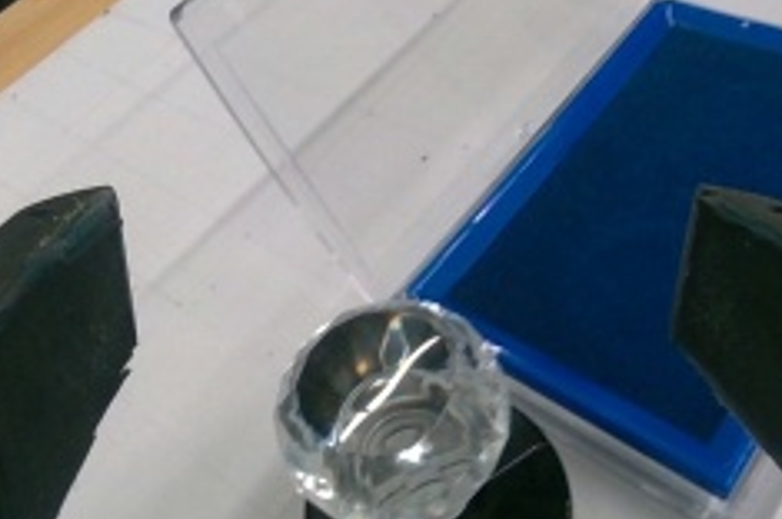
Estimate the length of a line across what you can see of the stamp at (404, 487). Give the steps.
Physical span ≈ 5.0 cm
Edge pixels: (305, 515), (549, 448)
Span in pixels = √((549 - 305)² + (515 - 448)²) = 253 px
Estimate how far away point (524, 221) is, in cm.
18.5
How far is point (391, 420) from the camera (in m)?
0.101
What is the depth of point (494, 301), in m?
0.173
